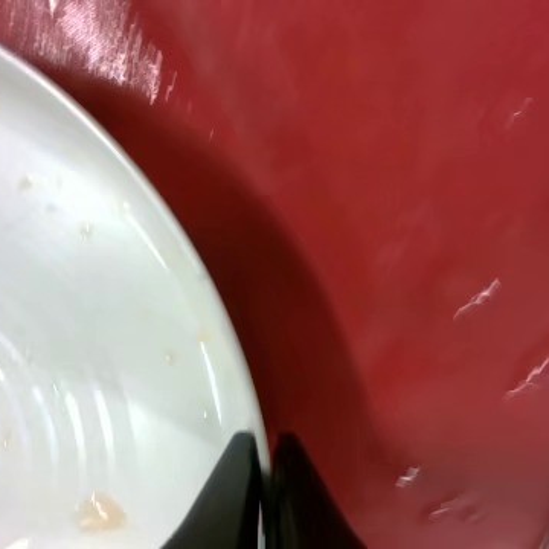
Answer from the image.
Measure the sideways offset of the glossy round plate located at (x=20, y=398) from the jaws. Round it. Spell it out. left: six centimetres
Tell me how much farther the gripper must advance to line up with the glossy round plate. Round it. Spell it out. two centimetres
